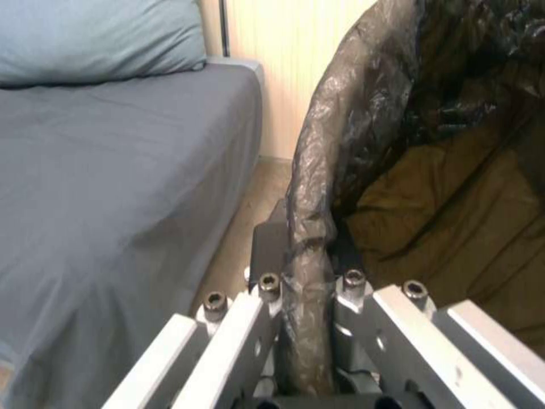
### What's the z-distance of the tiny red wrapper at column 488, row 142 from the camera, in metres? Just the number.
Tiny red wrapper not visible

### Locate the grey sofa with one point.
column 113, row 188

